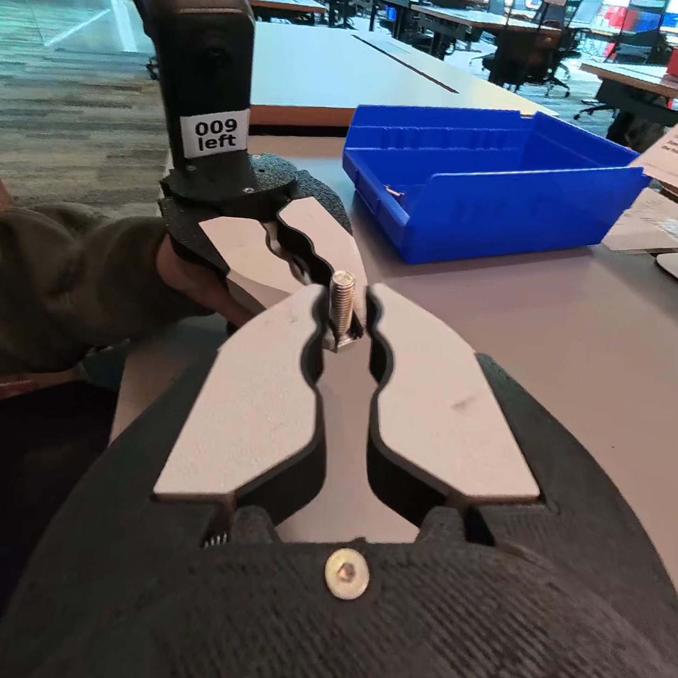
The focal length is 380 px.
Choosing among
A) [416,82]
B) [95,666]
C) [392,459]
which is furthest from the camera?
[416,82]

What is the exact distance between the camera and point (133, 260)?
10.07 inches

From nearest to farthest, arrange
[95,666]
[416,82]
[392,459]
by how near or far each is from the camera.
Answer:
[95,666], [392,459], [416,82]

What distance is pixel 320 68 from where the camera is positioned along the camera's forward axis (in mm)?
858

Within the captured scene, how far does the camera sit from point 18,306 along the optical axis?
264mm

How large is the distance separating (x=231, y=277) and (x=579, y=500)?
143 millimetres

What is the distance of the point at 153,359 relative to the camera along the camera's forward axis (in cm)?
28.0

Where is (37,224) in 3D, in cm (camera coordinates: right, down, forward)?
(-20.3, -7.9, 25.4)

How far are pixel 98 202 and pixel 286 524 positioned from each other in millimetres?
2108

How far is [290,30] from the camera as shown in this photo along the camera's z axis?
1.292 m

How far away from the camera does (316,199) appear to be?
0.674 feet

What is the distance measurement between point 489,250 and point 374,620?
0.414 m

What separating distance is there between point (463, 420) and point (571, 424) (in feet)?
0.799

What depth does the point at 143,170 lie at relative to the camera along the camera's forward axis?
6.855 ft

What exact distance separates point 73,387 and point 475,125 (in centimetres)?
55.8

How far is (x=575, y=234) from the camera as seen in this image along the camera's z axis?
1.391ft

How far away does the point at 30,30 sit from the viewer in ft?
13.046

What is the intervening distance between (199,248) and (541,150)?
54.4cm

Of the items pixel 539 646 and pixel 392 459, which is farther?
pixel 392 459

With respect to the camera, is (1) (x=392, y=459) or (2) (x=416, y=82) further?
(2) (x=416, y=82)

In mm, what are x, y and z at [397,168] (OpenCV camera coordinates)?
(83, -240, 504)

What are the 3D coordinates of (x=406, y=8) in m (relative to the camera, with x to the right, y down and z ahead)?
(0.692, -3.374, 3.554)
